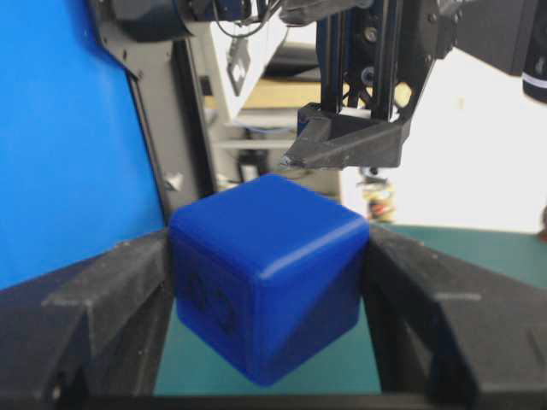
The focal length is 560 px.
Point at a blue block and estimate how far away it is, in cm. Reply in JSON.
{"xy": [268, 252], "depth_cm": 13.1}
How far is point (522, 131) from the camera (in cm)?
233.6
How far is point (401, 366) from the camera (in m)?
0.122
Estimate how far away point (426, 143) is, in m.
2.448
